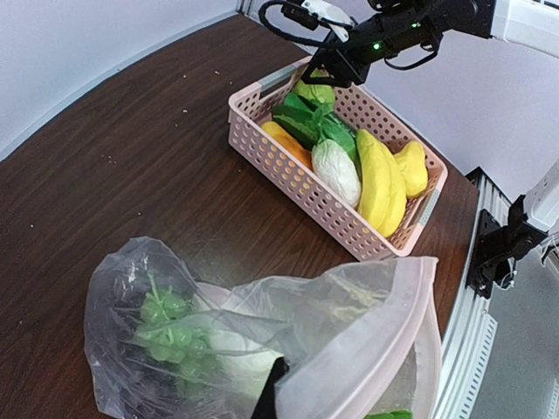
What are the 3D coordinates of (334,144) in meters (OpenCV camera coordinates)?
(0.058, -0.090, 0.350)

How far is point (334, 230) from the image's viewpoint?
380 mm

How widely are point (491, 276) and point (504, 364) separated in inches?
7.07

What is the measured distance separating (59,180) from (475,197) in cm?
77.0

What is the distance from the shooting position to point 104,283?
0.859ft

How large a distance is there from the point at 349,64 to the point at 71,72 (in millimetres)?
434

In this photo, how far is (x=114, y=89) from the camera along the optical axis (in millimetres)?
396

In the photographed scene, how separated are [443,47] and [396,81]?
0.450 ft

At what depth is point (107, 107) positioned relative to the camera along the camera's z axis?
379mm

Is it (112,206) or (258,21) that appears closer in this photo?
(112,206)

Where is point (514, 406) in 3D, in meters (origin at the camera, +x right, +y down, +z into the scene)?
(0.448, 0.372, 0.377)

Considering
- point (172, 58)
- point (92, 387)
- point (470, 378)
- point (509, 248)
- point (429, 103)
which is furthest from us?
point (429, 103)

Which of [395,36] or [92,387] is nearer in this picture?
[92,387]

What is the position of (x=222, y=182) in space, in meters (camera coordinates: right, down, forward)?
(-0.088, -0.049, 0.389)

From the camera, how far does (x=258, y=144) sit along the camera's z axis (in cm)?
36.6

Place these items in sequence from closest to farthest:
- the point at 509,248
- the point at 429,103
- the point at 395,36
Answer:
the point at 395,36 → the point at 509,248 → the point at 429,103

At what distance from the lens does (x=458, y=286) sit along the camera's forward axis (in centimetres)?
44.6

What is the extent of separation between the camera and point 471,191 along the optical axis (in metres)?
0.565

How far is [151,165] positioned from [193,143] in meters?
0.069

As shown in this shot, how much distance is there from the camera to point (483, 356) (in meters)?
0.403

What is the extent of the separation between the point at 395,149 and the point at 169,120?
364 millimetres

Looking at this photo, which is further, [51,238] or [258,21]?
[258,21]

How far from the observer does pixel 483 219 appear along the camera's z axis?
524 millimetres
